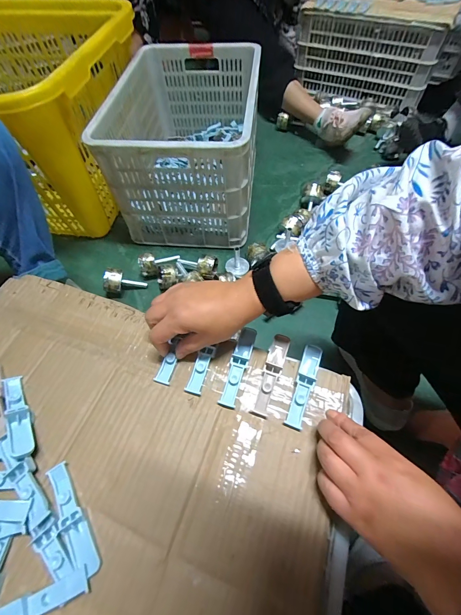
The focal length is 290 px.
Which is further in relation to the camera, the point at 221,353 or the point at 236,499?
the point at 221,353

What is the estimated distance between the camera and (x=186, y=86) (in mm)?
948

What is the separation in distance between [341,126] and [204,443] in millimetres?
1056

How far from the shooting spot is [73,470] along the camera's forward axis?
11.57 inches

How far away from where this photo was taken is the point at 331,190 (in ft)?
3.026

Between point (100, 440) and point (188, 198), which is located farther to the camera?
point (188, 198)

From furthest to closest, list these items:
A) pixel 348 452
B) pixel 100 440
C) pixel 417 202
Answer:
pixel 100 440
pixel 348 452
pixel 417 202

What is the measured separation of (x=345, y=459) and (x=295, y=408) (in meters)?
0.073

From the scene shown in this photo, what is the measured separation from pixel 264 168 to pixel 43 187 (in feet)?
2.320

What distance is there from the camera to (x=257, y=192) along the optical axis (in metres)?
0.958

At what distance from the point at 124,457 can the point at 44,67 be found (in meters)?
1.355

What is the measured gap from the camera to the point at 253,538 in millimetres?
263

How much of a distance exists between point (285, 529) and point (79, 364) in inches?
11.34

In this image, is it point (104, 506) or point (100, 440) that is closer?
point (104, 506)

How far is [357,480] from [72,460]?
279 mm

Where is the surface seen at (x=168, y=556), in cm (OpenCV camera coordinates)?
(-5.7, 22.7, 26.1)

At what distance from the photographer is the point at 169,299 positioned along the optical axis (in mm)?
329

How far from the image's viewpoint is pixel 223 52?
2.828ft

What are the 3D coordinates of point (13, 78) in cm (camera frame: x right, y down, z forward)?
(-80.0, -84.2, 105.4)

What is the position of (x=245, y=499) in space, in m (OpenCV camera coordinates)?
(0.014, 0.188, 0.279)

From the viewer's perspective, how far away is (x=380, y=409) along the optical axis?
0.539 m

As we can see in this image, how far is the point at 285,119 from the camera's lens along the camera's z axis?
113.5cm

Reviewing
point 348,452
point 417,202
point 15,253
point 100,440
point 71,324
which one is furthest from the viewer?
point 15,253
